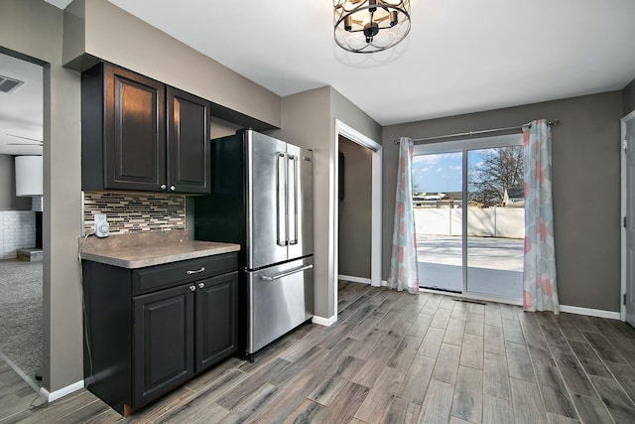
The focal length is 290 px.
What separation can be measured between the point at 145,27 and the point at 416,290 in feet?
13.7

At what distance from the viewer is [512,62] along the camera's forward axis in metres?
2.57

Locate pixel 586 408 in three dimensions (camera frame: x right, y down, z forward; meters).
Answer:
(1.66, 1.21, 1.79)

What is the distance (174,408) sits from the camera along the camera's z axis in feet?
5.84

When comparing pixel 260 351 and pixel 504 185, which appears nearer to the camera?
pixel 260 351

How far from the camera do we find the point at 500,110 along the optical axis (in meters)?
3.80

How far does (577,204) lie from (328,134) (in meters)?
3.03

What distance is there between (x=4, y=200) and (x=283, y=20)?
334 inches

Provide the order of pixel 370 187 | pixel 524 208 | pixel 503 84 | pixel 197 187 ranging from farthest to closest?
1. pixel 370 187
2. pixel 524 208
3. pixel 503 84
4. pixel 197 187

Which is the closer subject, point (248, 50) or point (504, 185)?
point (248, 50)

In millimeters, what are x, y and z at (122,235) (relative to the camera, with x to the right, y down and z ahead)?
(-1476, 180, 2205)

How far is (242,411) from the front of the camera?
1.77 metres

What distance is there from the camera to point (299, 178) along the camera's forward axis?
2896 millimetres

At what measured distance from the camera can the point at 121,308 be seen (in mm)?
1710

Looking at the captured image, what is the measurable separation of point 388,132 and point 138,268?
394 cm

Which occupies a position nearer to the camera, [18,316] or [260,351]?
[260,351]

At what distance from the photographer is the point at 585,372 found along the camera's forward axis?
7.16 ft

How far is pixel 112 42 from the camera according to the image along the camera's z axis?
6.08 ft

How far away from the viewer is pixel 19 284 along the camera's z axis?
14.9 feet

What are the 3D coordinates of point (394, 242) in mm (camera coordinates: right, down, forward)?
(1144, 458, 4332)

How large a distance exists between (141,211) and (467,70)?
3174 mm

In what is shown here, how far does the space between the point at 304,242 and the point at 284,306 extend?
2.12ft

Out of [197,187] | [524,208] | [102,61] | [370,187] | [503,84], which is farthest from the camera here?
[370,187]
